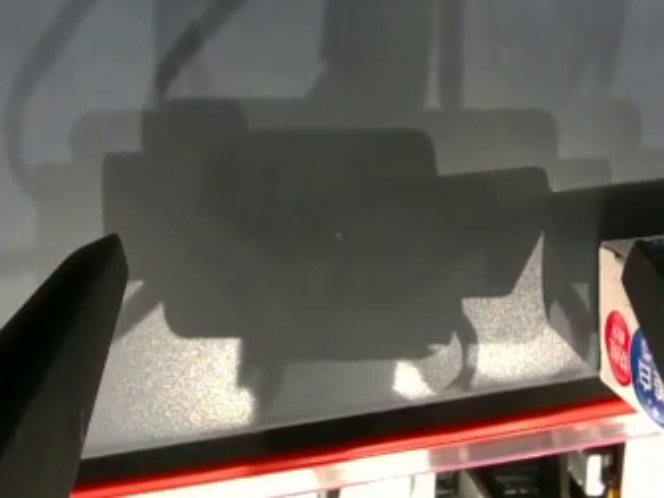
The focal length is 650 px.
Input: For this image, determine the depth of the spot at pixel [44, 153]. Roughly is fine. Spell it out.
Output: one hundred thirty-eight millimetres
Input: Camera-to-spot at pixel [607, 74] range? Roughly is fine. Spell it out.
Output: one hundred thirty-seven millimetres
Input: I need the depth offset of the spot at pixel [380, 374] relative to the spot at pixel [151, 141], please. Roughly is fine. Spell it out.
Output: twenty-nine millimetres
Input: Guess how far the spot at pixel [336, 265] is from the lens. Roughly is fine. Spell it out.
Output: one hundred fifty-four millimetres
